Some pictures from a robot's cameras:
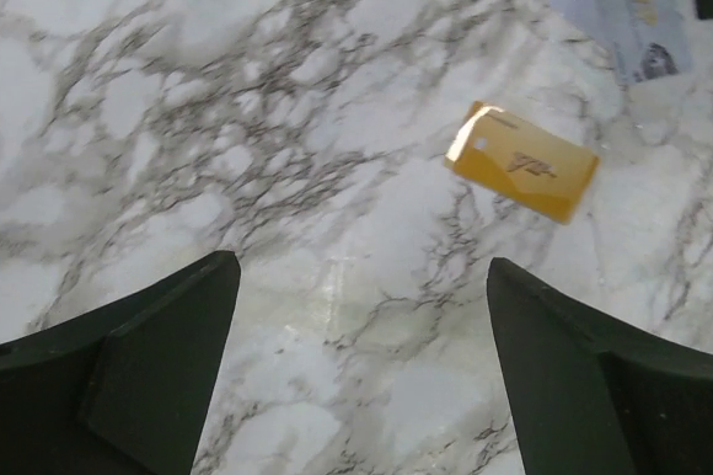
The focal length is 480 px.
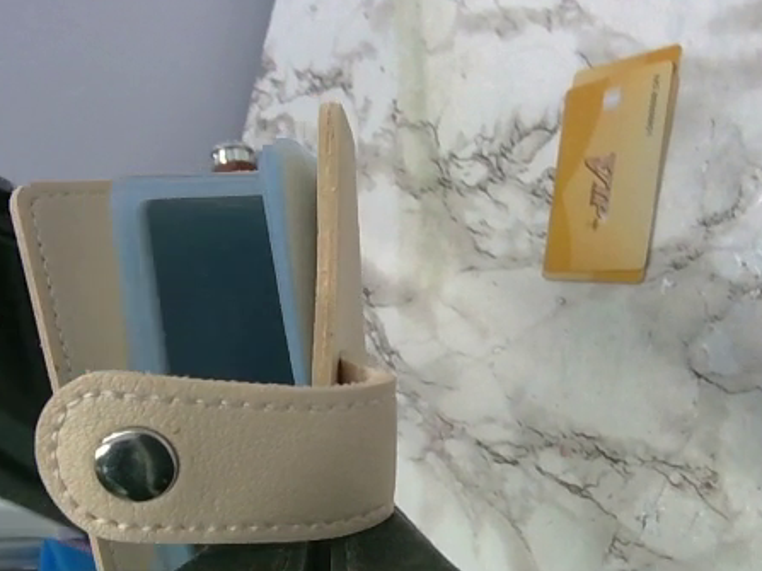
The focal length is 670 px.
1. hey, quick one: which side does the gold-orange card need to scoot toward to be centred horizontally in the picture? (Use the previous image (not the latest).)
left
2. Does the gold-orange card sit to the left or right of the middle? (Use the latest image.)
right
